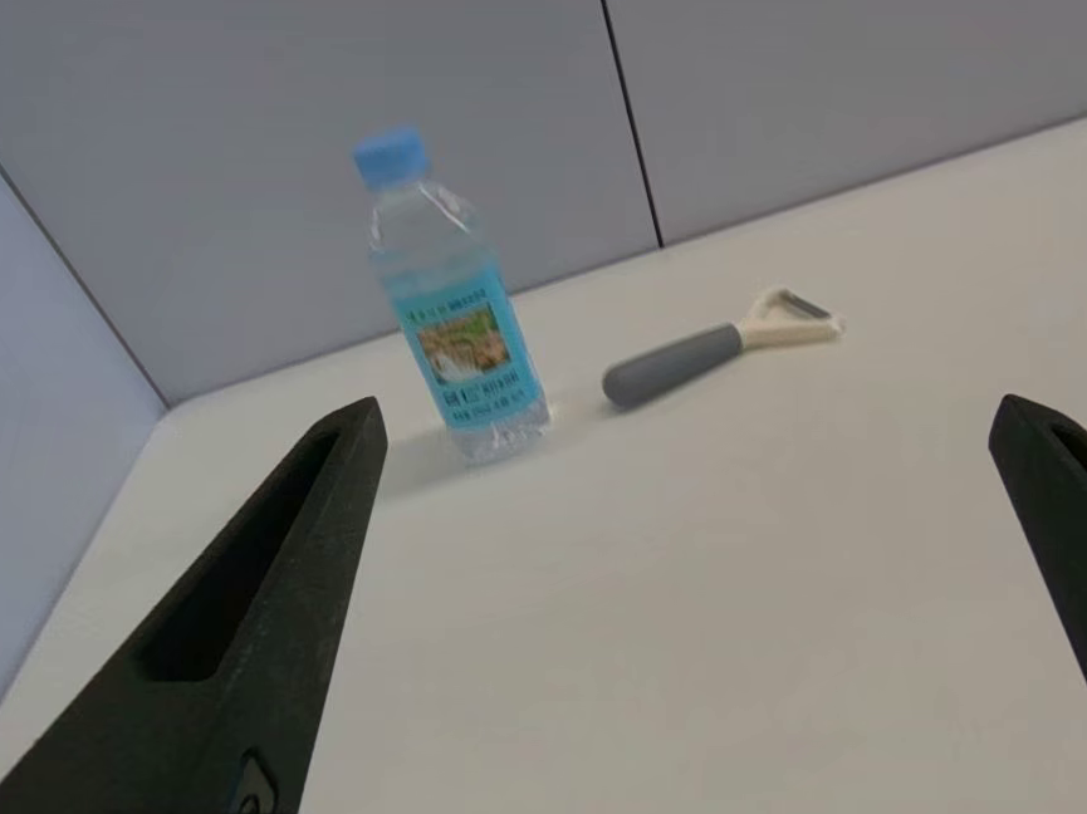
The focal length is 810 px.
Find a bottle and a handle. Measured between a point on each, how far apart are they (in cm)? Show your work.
Bottle: pixel (432, 258), depth: about 38.7 cm
Handle: pixel (656, 371), depth: about 45.9 cm
Offset across the image: about 11.8 cm
Depth offset = 45.9 - 38.7 = 7.2 cm
Total distance = sqrt(offset across the image^2 + depth offset^2) = sqrt(11.8^2 + 7.2^2) = 13.8 cm
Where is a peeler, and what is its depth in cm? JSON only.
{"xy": [784, 320], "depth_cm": 49.6}
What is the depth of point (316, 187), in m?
0.560
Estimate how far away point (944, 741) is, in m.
0.265
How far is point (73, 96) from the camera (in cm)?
50.0
